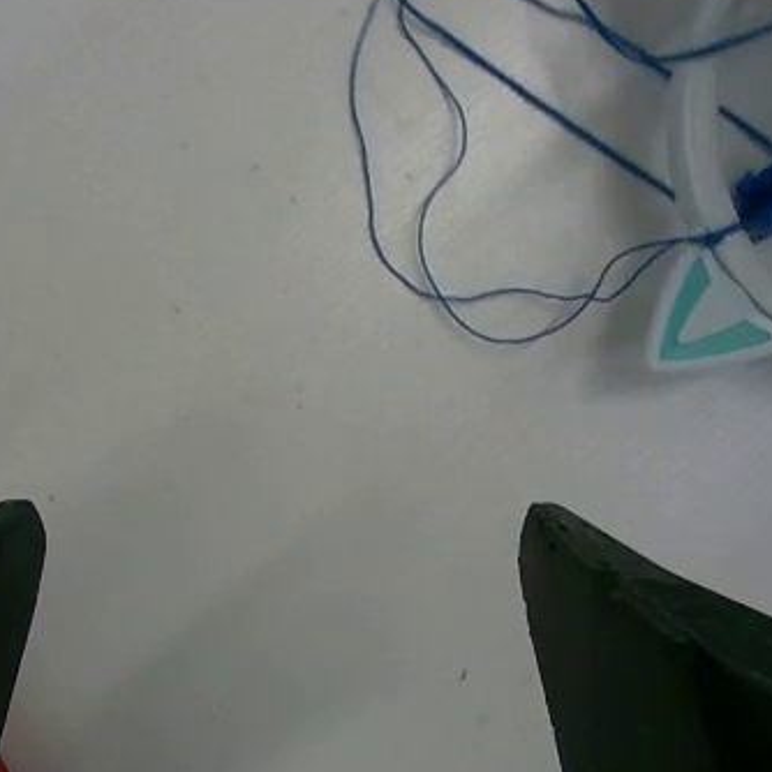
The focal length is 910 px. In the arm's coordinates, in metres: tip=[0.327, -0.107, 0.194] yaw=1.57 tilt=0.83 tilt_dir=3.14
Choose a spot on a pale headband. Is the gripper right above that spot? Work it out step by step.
Pale headband: at (692, 132)
Where the gripper would land: (296, 438)
Gap right in the picture: about 0.135 m
Gap up in the picture: about 0.105 m
Picture right, in the arm's axes = (cos(yaw), sin(yaw)) = (cos(1.57), sin(1.57)) = (0.001, 1.000)
Picture up, in the arm's axes = (-sin(yaw), cos(yaw)) = (-1.000, 0.001)
Move = gap right * picture right + gap up * picture up = 0.135 * (0.001, 1.000) + 0.105 * (-1.000, 0.001) = (-0.105, 0.135) m
New position = tip + move = (0.327, -0.107) + (-0.105, 0.135) = (0.222, 0.028) m
Distance to move = sqrt((-0.105)^2 + 0.135^2) = 0.171 m
Lined up (within 0.02 m)? 0.171 >= 0.02, so no
